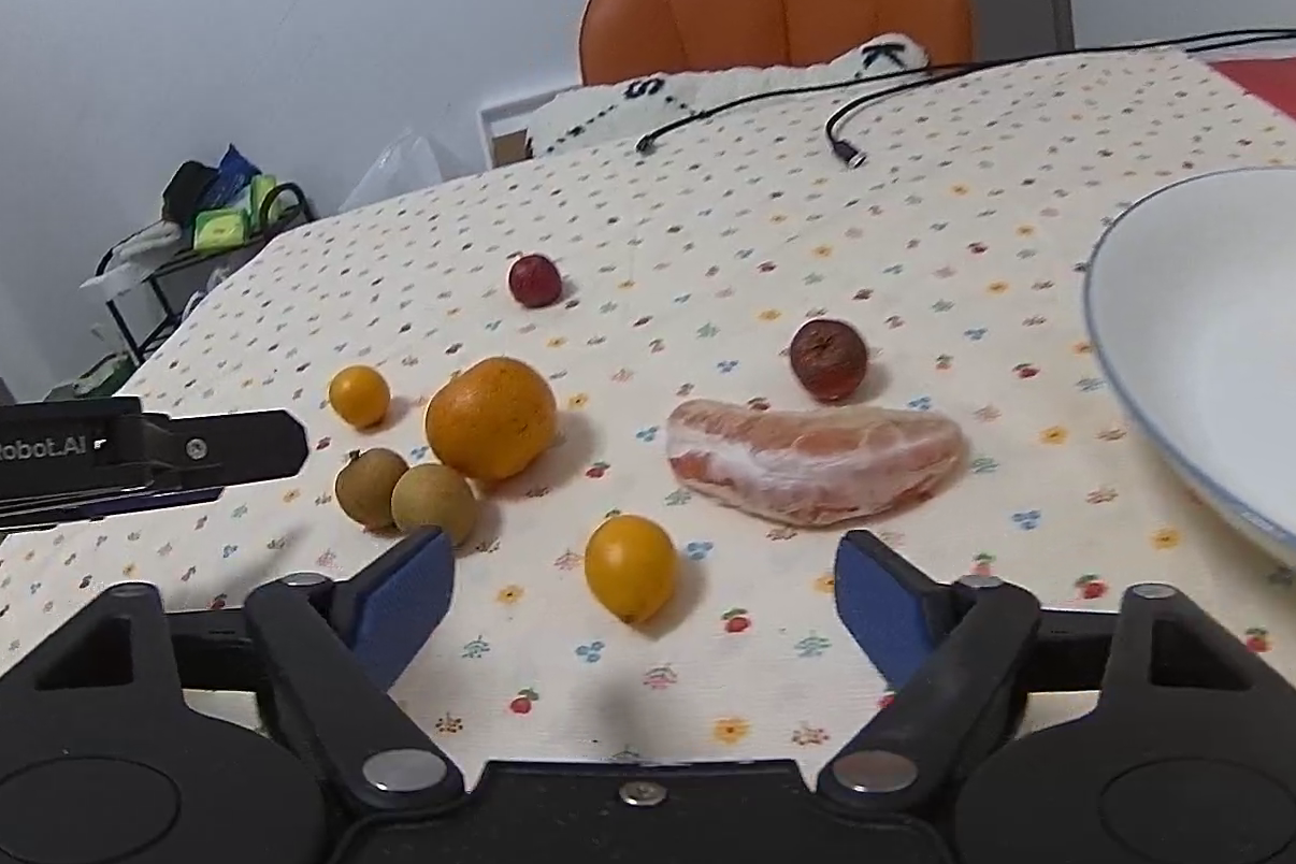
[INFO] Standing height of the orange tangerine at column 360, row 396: 21 mm.
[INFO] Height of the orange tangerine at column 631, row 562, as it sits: 20 mm.
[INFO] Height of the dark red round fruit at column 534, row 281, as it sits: 18 mm.
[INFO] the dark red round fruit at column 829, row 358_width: 24 mm.
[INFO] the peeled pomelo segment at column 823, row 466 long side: 82 mm.
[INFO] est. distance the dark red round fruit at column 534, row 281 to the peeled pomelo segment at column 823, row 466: 194 mm.
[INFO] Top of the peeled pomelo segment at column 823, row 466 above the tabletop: 21 mm.
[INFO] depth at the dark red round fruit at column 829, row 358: 247 mm.
